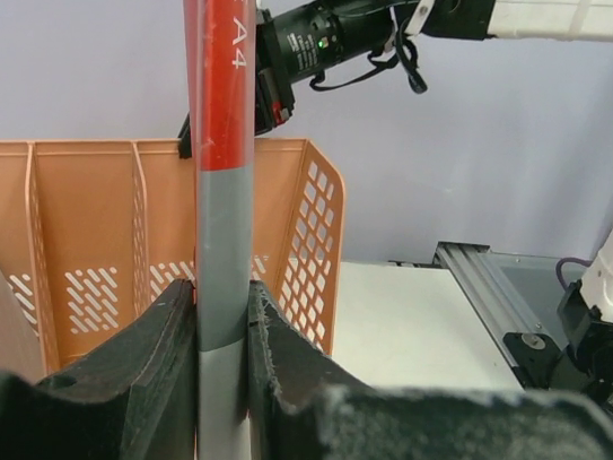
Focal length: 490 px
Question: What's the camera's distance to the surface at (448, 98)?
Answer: 28.6 in

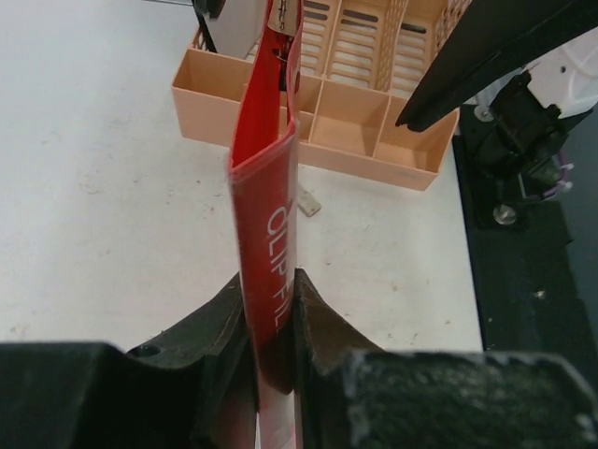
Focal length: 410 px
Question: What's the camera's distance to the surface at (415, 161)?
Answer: 21.6 in

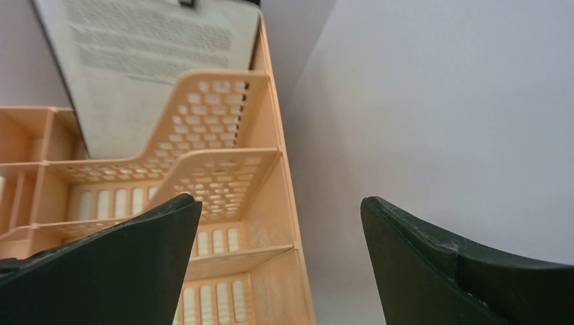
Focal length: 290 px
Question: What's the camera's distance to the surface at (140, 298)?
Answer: 3.4 in

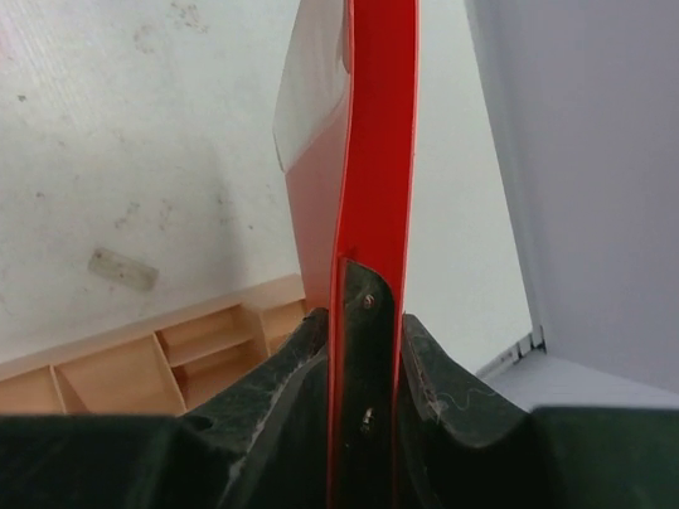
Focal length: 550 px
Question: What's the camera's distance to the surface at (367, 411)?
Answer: 3.7 in

